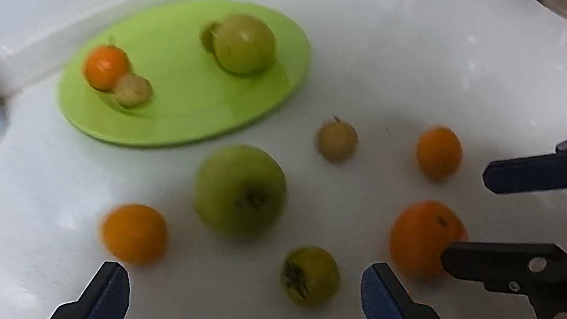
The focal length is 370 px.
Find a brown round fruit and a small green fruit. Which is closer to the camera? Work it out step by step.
Brown round fruit: pixel (337, 140), depth ≈ 22.5 cm
Small green fruit: pixel (310, 273), depth ≈ 16.3 cm
Comparison: 16.3 < 22.5
Answer: small green fruit
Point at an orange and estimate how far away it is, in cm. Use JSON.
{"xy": [133, 233], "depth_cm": 18.3}
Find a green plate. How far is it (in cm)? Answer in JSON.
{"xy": [197, 102], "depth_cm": 28.2}
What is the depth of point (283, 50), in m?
0.31
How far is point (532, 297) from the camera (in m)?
0.09
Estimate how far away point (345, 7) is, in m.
0.40
